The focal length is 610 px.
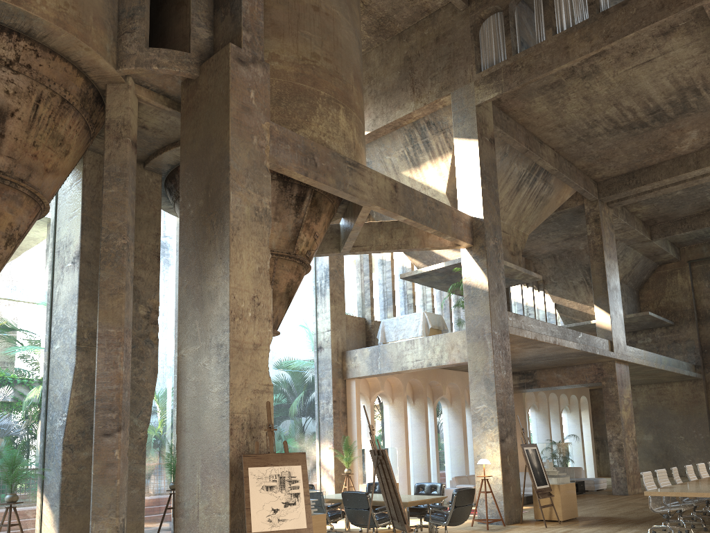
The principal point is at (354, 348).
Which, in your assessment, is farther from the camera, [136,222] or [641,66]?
[641,66]

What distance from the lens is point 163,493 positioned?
132 feet

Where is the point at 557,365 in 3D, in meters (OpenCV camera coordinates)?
(6.16, 0.50, 18.51)

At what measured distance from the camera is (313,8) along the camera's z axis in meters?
10.2

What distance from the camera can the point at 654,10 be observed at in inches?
424

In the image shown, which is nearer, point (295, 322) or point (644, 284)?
point (644, 284)

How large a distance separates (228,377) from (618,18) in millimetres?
9978

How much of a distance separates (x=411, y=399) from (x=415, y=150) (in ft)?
22.7

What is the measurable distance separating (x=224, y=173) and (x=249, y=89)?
120cm

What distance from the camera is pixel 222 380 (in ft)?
22.4

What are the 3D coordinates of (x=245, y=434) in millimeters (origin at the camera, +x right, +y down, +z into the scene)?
(-1220, 950, 6807)

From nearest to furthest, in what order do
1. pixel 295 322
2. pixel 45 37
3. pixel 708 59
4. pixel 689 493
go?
pixel 45 37 < pixel 689 493 < pixel 708 59 < pixel 295 322

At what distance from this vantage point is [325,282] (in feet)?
52.0

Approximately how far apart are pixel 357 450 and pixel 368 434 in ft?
3.87

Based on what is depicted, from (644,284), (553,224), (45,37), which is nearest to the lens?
(45,37)

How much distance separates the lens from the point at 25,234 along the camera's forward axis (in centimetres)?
796

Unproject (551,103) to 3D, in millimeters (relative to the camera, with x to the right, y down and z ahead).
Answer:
(4597, -5729, 14249)

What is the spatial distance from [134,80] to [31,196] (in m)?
2.02

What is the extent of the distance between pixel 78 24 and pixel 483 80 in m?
8.71

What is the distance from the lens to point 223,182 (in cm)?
721

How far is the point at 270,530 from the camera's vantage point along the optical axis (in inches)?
244

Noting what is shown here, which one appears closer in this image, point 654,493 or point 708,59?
point 654,493

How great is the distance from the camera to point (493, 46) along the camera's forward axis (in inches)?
528
